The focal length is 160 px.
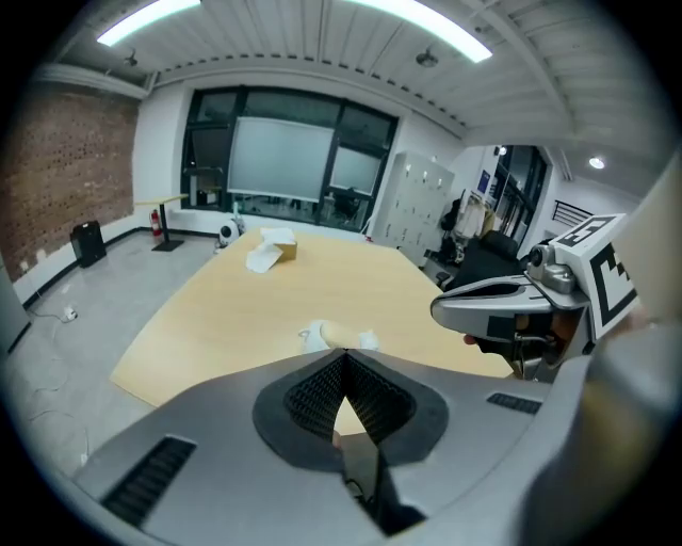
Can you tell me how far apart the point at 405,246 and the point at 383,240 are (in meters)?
0.395

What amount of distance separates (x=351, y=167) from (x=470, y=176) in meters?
2.274

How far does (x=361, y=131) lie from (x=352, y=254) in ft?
8.257

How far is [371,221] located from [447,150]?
6.018 ft

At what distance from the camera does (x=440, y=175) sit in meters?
1.866

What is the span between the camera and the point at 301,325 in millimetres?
350

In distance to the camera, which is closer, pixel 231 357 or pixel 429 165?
pixel 231 357

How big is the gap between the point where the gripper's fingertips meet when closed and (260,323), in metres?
0.293

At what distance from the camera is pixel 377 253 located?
37.23 inches

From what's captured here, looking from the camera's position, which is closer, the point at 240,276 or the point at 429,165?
the point at 240,276

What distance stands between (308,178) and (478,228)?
10.439 feet

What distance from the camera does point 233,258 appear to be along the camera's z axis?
1.691 ft

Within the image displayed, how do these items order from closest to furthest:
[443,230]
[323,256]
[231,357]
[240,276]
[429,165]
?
1. [231,357]
2. [240,276]
3. [323,256]
4. [429,165]
5. [443,230]

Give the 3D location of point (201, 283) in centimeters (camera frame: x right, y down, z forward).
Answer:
(-39.3, 3.3, 36.5)

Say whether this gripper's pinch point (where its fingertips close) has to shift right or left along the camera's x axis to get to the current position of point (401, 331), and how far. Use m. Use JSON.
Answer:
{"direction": "right", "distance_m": 0.150}

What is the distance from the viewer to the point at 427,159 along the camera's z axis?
5.734 feet

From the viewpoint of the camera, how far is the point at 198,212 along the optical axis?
6.698 ft

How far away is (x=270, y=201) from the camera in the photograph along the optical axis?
2.457 meters

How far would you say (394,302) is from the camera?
0.520 m

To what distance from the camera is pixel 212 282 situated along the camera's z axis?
15.08 inches

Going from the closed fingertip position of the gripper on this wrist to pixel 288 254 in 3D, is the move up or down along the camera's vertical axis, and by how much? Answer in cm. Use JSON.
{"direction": "up", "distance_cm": 11.8}

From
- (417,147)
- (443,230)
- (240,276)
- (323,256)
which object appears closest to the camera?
(240,276)

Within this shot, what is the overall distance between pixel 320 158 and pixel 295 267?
239.3 cm

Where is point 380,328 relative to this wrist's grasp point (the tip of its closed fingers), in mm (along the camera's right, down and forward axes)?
(92, 97, 289)

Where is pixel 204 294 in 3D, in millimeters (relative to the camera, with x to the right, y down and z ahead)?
(-355, 60, 335)

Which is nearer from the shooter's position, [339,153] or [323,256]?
[323,256]

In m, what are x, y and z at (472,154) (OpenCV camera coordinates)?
(2.400, -2.172, 2.081)
